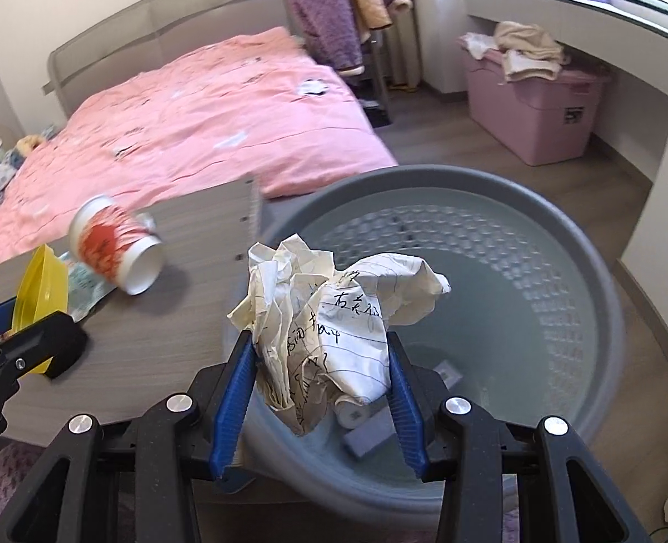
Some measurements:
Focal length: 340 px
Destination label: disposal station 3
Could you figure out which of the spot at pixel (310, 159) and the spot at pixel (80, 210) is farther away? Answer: The spot at pixel (310, 159)
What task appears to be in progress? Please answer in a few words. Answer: Discarding crumpled paper into a basket
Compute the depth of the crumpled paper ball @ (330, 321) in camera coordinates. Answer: 10.3 centimeters
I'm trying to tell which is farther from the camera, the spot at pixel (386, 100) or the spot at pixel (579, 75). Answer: The spot at pixel (386, 100)
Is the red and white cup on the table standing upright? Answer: No, the cup is lying on its side.
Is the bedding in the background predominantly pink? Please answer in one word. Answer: Yes
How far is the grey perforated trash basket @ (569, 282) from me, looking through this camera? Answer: 21.3 centimeters
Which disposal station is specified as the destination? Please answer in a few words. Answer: Disposal station 3
